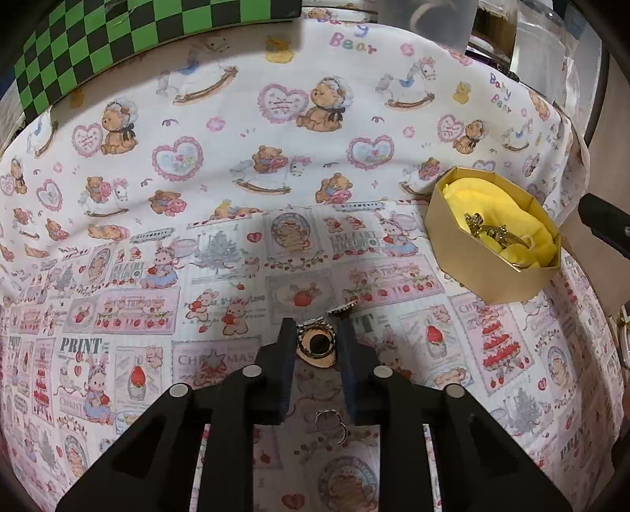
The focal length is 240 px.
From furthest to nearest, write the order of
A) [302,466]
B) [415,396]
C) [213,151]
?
[213,151], [302,466], [415,396]

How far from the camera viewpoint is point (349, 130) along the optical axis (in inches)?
5.60

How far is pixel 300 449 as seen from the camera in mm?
91

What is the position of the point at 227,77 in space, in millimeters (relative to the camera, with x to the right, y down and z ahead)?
(-47, -102, 98)

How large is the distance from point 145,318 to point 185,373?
0.048m

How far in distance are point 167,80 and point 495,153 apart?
270 mm

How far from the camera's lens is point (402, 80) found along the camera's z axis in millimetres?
116

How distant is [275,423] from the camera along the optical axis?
0.214 ft

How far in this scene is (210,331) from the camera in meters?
0.126

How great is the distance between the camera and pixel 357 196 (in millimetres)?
192

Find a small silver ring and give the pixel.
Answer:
[331, 422]

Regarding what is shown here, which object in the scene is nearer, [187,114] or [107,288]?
[187,114]

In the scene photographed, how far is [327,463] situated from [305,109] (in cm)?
19.2

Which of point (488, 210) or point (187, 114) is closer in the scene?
point (187, 114)

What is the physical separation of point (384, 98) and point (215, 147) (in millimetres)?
113

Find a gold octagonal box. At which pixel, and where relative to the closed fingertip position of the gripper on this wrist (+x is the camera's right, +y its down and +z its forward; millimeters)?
(492, 240), offset (142, -52, 22)

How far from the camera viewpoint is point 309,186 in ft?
0.579

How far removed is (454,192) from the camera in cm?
17.1

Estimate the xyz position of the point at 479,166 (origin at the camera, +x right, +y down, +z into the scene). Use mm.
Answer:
(163, -95, 182)
